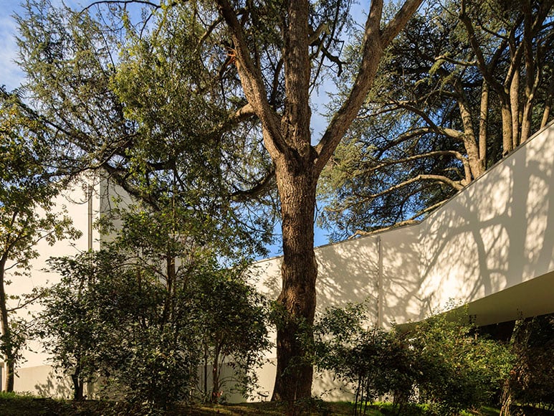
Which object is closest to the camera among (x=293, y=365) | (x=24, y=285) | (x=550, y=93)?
(x=293, y=365)

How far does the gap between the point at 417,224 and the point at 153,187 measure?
687 centimetres

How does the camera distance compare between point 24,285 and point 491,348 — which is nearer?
point 491,348

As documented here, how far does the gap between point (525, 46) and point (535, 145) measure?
4547mm

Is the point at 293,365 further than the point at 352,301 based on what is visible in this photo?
No

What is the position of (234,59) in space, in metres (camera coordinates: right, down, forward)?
(-0.76, -2.68, 8.42)

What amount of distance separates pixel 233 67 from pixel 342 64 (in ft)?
9.01

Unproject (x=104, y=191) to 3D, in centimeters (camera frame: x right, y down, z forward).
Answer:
(-433, -41, 1192)

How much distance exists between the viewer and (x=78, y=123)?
393 inches

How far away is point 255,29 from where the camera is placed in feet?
30.5

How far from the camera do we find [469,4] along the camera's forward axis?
34.7 ft

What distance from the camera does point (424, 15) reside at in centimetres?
1239

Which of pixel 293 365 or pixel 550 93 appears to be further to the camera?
pixel 550 93

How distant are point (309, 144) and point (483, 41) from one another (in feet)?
22.9

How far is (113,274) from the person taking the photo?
6.18 metres

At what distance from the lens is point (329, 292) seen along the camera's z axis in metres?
12.0

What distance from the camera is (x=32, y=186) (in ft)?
28.8

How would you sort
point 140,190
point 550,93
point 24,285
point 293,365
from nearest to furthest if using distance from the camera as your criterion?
point 293,365, point 140,190, point 550,93, point 24,285

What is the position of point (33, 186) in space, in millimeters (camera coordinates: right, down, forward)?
(-4491, -390, 8787)

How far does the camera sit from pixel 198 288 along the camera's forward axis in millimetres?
6124

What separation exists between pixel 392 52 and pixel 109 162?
26.1 feet

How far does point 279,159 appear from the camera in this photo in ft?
25.3

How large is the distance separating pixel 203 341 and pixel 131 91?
448 centimetres
